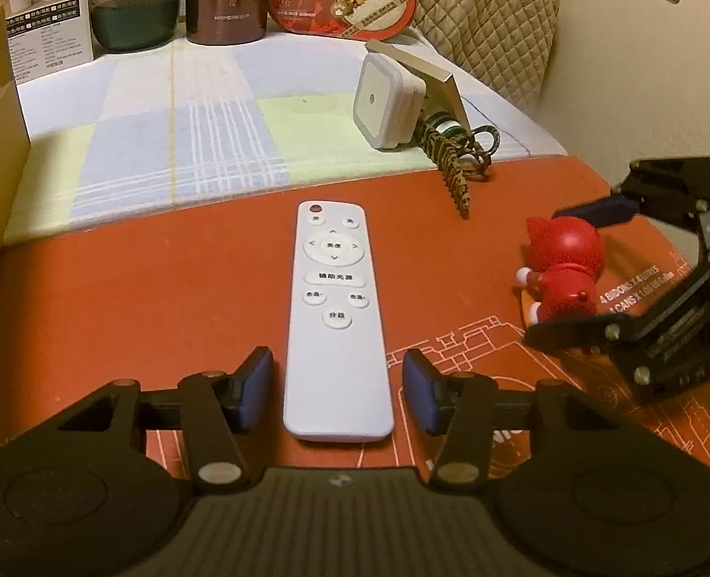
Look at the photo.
Point 309,5 sits 0.454 m from the camera.
The distance separating point 331,337 and point 551,280 is roughly 0.116 m.
Between point 337,317 and point 611,31, the one that lies farther from the camera is point 611,31.
Point 551,280 is more remote from the camera than point 331,337 by 0.029 m.
The segment joining point 337,317 and point 655,204 has a length of 0.188 m.
